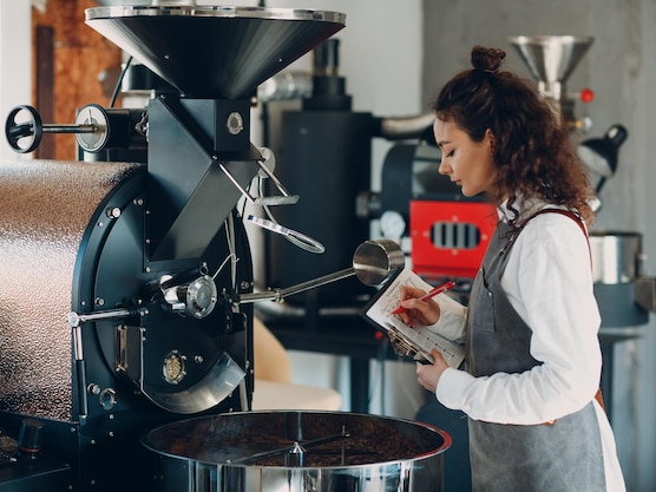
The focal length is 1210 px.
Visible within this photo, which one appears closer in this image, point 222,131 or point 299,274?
point 222,131

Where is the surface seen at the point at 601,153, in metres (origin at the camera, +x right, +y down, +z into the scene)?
(0.96, -0.32, 4.26)

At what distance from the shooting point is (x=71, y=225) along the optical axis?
2053mm

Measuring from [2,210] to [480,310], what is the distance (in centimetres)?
90

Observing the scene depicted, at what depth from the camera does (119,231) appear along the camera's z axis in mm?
2059

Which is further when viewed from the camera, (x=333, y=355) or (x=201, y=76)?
(x=333, y=355)

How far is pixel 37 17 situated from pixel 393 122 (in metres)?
1.70

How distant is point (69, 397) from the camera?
2.04 meters

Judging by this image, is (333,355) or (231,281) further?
(333,355)

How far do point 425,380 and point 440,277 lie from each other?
1.88 m

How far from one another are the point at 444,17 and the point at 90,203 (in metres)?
3.68

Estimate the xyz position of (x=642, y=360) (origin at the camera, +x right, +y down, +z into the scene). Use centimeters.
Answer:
(135, 49, 518)

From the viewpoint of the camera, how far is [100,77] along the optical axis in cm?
384

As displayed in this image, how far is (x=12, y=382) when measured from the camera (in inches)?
85.4

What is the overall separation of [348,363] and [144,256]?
9.18ft

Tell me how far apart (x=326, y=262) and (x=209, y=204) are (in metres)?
2.28

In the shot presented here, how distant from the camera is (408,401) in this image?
5.12 metres

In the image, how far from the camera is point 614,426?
4.99 metres

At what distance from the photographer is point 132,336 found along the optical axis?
2073 mm

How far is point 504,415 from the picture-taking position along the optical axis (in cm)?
206

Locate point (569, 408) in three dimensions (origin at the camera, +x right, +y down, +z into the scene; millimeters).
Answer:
(410, 277, 2049)
